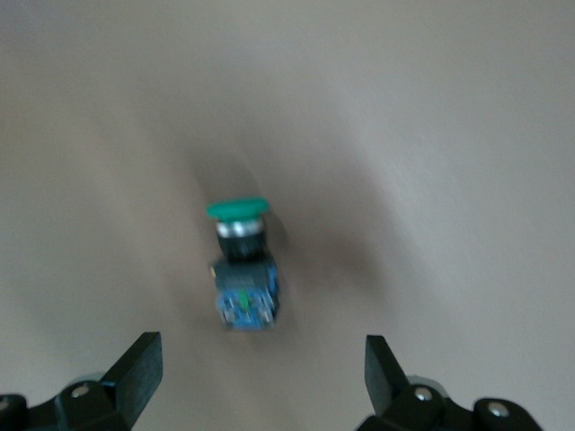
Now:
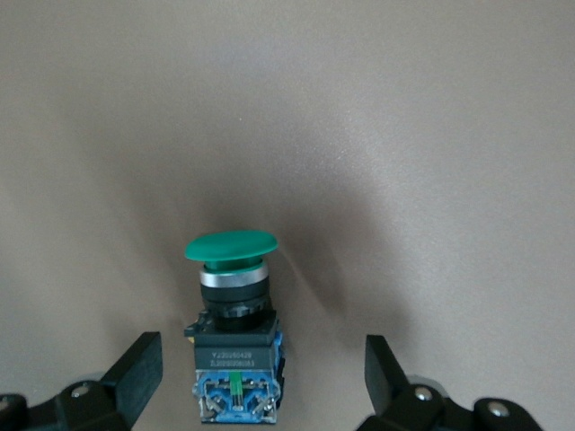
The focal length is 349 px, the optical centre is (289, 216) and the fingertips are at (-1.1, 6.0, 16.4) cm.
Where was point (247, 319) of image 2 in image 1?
[250, 258]
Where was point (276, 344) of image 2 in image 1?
[271, 275]
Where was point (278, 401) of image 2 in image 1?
[274, 314]
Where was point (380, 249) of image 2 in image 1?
[367, 208]
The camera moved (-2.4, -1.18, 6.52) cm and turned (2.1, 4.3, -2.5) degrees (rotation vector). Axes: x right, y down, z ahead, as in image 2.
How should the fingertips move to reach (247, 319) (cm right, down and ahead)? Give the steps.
Match in image 1: (250, 258)
Lens distortion: small
Without the rotation = (250, 258) rotated by (-2.1, -4.3, 2.5) degrees = (221, 269)
Parallax in y = 269 - 319 = -50 px
Pixels from centre = 269 - 216 = 53 px
Depth = (focal length · move down - pixels from centre · move ahead) / parallax = (349 · (-1.18) - 53 · 6.52) / (-50) = (-411.82 - 345.56) / (-50) = -757.38 / (-50) = 15.1 cm
Right of the camera = (x - centre x) · depth / focal length = (247 - 289) · 15.1 / 349 = -1.8 cm
Down from the camera = (y - centre y) · depth / focal length = (319 - 216) · 15.1 / 349 = 4.5 cm
From the fingertips = (right, down, depth) - fingertips = (-1.8, 4.5, 15.1) - (-1.1, 6.0, 16.4) = (-0.7, -1.5, -1.3) cm
Between the fingers? maybe
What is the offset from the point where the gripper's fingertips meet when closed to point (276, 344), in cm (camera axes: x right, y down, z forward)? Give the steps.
Match in image 1: (271, 275)
Lens distortion: small
Without the rotation = (271, 275) rotated by (-2.1, -4.3, 2.5) degrees = (241, 287)
Parallax in y = 287 - 344 = -57 px
Pixels from centre = 287 - 216 = 71 px
Depth = (focal length · move down - pixels from centre · move ahead) / parallax = (349 · (-1.18) - 71 · 6.52) / (-57) = (-411.82 - 462.92) / (-57) = -874.74 / (-57) = 15.3 cm
Right of the camera = (x - centre x) · depth / focal length = (276 - 289) · 15.3 / 349 = -0.6 cm
Down from the camera = (y - centre y) · depth / focal length = (344 - 216) · 15.3 / 349 = 5.6 cm
From the fingertips = (right, down, depth) - fingertips = (-0.6, 5.6, 15.3) - (-1.1, 6.0, 16.4) = (0.5, -0.4, -1.1) cm
Between the fingers? yes
